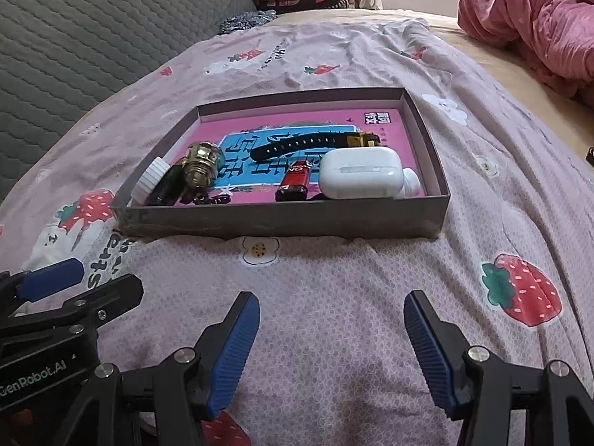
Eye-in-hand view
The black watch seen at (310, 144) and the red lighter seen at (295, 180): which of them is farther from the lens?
It would be the black watch.
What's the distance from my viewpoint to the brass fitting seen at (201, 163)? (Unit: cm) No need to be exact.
Somewhere near 25 cm.
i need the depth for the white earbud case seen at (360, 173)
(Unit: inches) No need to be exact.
Looks like 8 in.
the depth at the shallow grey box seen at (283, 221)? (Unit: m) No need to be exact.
Roughly 0.21 m from the viewpoint.
